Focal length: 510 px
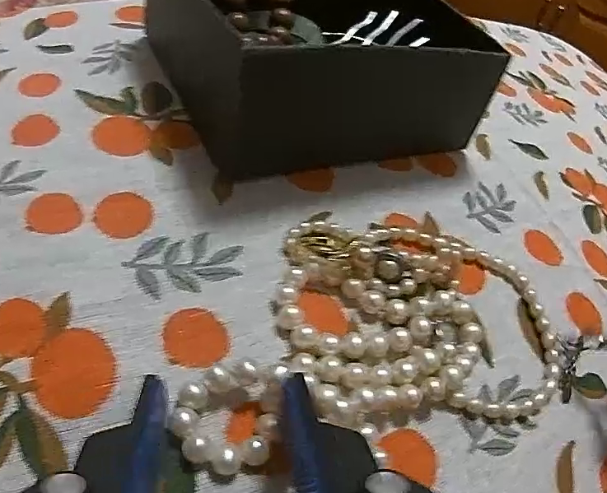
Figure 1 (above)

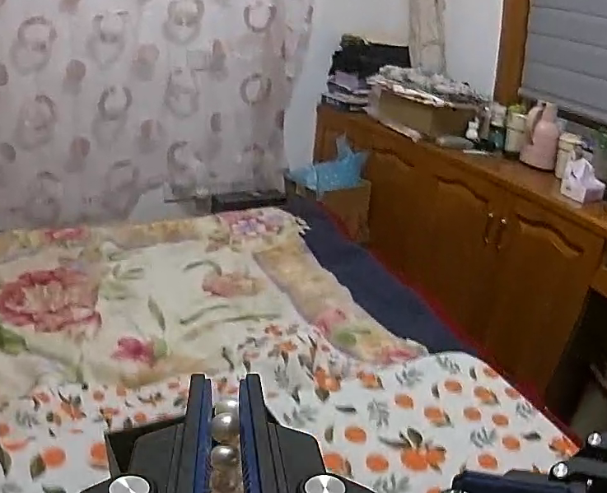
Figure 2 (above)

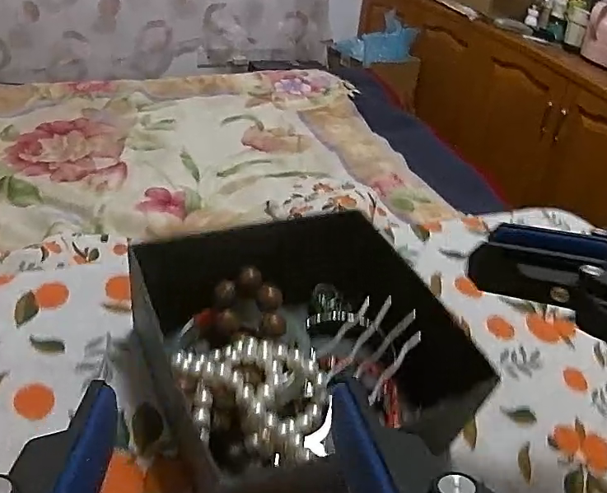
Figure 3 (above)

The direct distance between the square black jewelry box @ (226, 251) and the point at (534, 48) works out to 157.6 centimetres.
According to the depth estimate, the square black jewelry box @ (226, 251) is 25.2 centimetres from the camera.
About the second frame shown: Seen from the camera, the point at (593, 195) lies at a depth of 142.9 centimetres.
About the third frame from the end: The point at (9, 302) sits 13.2 centimetres from the camera.
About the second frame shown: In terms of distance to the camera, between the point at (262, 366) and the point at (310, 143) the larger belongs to the point at (310, 143).
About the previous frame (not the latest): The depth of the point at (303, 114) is 241.2 centimetres.
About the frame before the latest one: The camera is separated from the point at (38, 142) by 182.7 centimetres.
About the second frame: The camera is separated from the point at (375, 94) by 209.3 centimetres.
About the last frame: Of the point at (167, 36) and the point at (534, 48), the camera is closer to the point at (534, 48).
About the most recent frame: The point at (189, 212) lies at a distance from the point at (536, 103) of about 120.3 centimetres.
